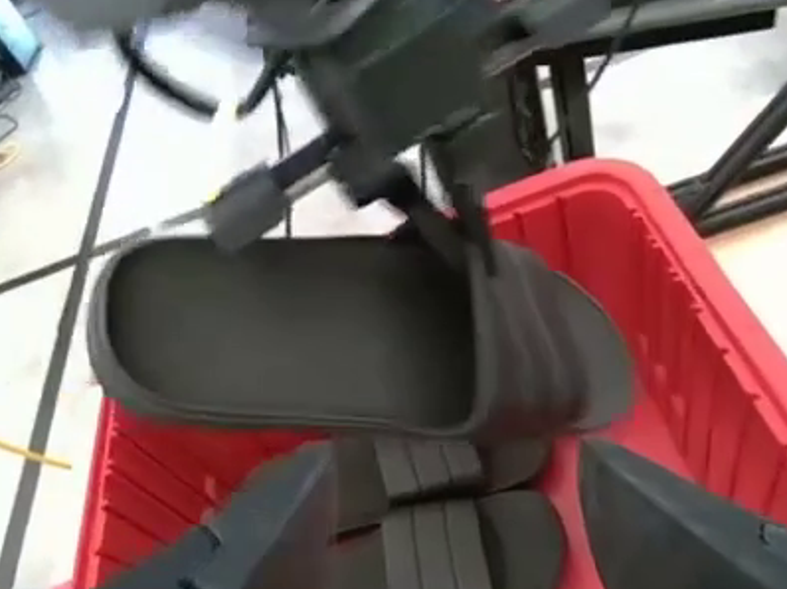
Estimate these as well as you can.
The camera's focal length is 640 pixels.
[request] Does a tool sliding straight from the thong slide at (335, 335) to the textured footbed at (523, 532) move toward the image's left edge?
(1) yes
(2) no
[reply] 2
[request] If the thong slide at (335, 335) tows the textured footbed at (523, 532) behind it, which way is the pair heading in the image, left or right?
(1) right
(2) left
[reply] 2
[request] If the image is covered over from the top downward, is the textured footbed at (523, 532) hidden before the thong slide at (335, 335)?
(1) yes
(2) no
[reply] 2
